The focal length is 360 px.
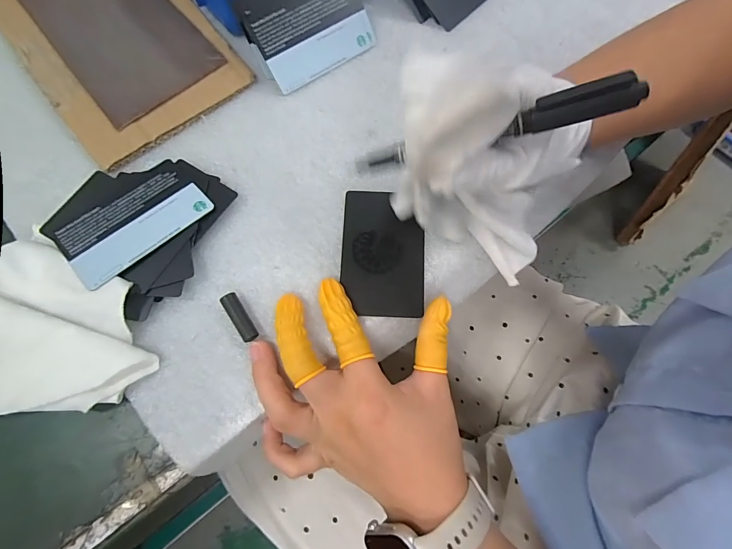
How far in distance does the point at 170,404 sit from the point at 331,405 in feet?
0.298

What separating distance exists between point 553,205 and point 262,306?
213 millimetres

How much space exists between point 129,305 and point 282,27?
221 mm

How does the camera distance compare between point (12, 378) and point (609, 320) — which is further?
point (609, 320)

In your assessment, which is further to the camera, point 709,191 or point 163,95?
point 709,191

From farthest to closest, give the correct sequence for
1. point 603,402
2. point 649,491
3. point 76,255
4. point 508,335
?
point 508,335 > point 603,402 > point 76,255 > point 649,491

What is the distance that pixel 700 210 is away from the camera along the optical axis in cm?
110.3

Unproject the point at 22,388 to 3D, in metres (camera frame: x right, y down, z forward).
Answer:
(-0.186, 0.061, 0.196)

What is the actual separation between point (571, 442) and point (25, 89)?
0.492 meters

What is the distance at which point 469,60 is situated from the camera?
291 mm

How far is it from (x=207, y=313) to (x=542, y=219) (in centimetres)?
23.5

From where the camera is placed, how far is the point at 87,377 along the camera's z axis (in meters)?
0.199

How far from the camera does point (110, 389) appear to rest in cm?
19.9

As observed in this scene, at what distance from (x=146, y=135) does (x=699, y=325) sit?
37.1 centimetres

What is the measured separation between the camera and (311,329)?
0.733 feet

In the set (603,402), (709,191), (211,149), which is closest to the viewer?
(211,149)

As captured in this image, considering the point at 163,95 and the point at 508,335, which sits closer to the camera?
the point at 163,95

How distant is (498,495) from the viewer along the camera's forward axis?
31.0 cm

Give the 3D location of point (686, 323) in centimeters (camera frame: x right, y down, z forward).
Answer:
(18.7, 2.9, 21.1)

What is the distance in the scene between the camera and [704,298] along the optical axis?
200 mm

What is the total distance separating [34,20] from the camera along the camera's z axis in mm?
288

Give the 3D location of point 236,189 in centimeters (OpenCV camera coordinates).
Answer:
(-9.0, -5.9, 25.2)

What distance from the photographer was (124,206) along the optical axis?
0.231m
